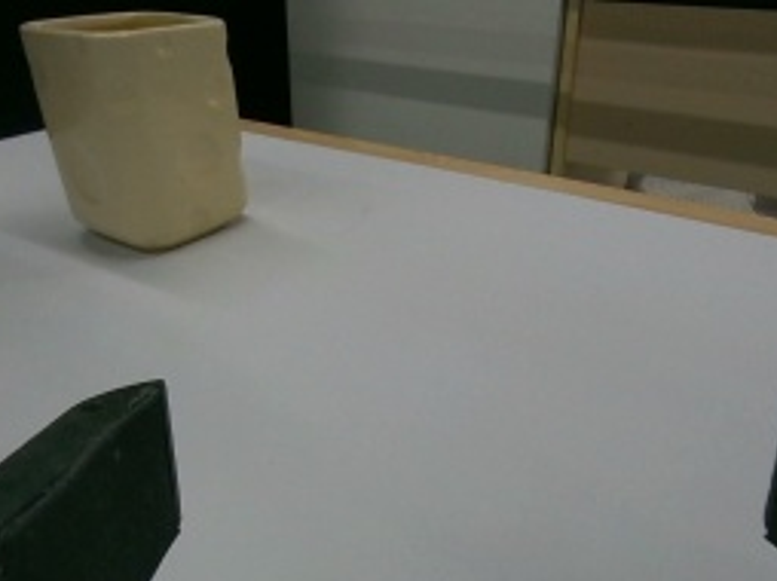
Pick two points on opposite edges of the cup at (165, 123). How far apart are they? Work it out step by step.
Actual size: about 9.9 cm
Edges: (50, 143), (237, 112)
Size in the image = sqrt((237 - 50)^2 + (143 - 112)^2) = 190 px
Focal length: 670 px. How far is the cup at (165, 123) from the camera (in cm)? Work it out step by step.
Distance = focal length * actual size / size in the image = 670 * 9.9 / 190 = 34.9 cm
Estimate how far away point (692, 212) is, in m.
0.471
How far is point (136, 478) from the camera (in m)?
0.082
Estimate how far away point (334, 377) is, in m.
0.263
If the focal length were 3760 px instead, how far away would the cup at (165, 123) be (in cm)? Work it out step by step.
Distance = focal length * actual size / size in the image = 3760 * 9.9 / 190 = 195.9 cm
